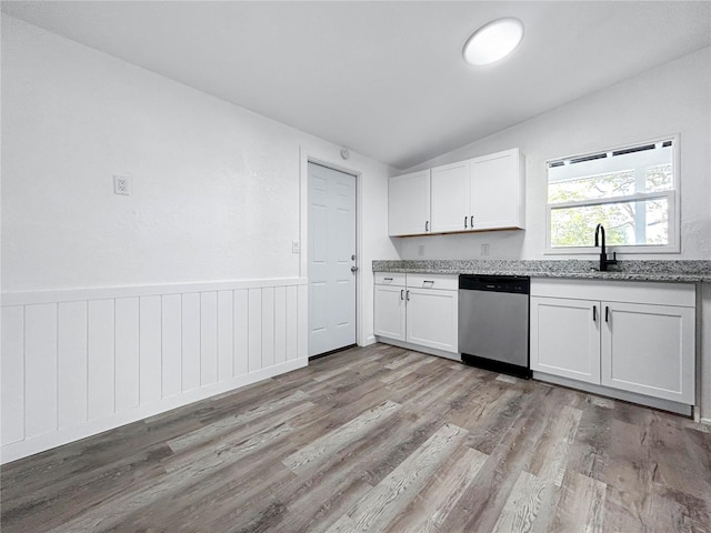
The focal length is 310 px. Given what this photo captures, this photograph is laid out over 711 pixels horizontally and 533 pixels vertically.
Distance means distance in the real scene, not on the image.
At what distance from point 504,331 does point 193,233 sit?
275 centimetres

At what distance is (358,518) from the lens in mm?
1243

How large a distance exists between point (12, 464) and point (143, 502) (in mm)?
874

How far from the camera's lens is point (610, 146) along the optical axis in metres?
2.74

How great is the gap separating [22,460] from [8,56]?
6.97 feet

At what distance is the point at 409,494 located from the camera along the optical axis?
137 cm

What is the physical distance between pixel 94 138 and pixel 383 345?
10.6ft

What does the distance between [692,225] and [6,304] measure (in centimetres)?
453

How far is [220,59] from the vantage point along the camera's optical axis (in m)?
2.04

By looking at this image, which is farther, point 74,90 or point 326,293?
point 326,293

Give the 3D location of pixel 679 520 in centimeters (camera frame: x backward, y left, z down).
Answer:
(-124, -131, 103)

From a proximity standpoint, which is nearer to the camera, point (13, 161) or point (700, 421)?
point (13, 161)

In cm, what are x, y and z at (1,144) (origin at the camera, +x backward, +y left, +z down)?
(-158, 183, -63)

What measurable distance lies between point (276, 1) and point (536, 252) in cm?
300

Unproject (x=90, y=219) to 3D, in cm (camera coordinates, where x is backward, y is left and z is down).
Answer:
(-184, 159, -28)

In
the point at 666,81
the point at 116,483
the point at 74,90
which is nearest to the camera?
the point at 116,483

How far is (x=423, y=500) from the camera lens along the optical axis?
1.34 metres

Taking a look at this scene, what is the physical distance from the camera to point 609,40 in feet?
7.21

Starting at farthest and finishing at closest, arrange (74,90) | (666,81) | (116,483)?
1. (666,81)
2. (74,90)
3. (116,483)

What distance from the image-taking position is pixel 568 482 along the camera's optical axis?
1.44 metres

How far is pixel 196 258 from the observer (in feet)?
7.48

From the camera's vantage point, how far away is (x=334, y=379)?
8.83 ft
